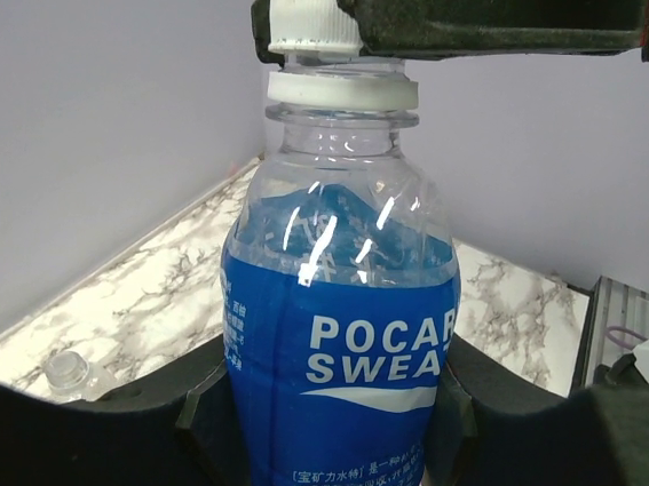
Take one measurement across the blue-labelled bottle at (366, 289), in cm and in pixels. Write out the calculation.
True span: about 4.7 cm
Endpoints: (224, 289), (459, 289)
Span in the image = 459 - 224 = 235 px
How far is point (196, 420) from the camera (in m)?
0.070
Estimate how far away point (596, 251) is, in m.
0.795
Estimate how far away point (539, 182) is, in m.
0.772
